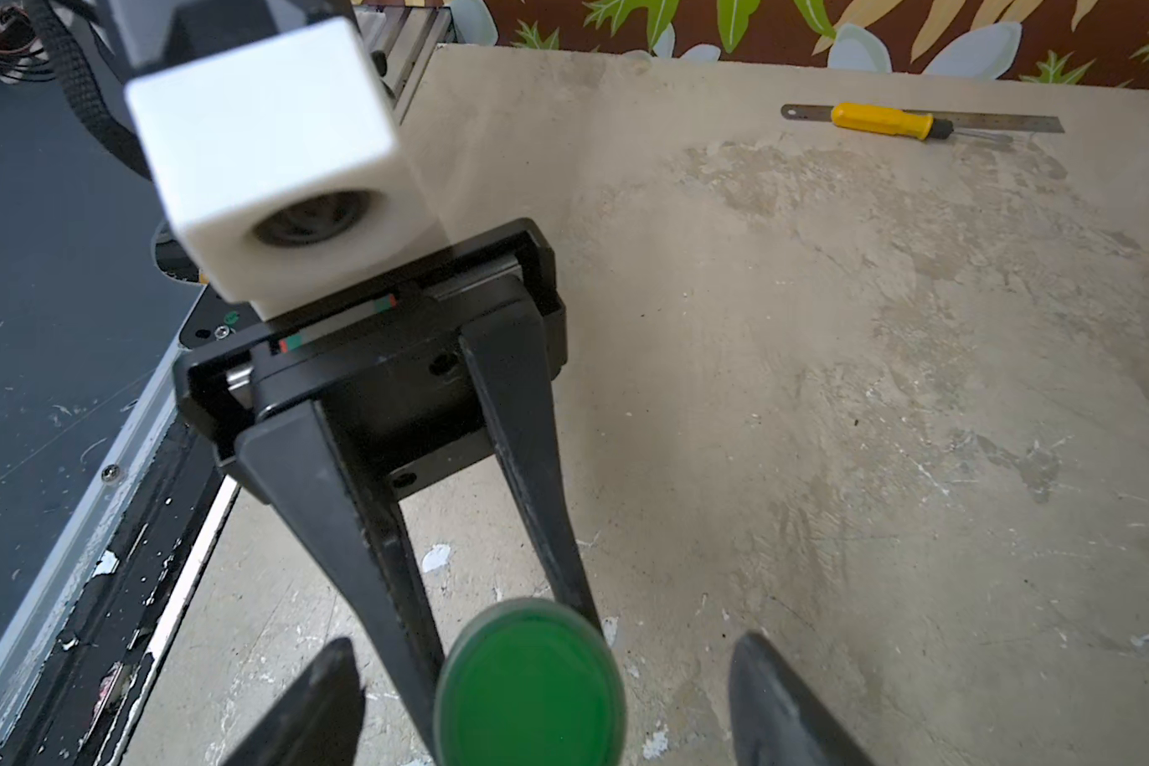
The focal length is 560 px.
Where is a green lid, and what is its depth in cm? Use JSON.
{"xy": [530, 712], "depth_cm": 9.6}
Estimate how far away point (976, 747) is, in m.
0.26
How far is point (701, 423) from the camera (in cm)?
34.6
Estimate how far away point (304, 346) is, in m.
0.14
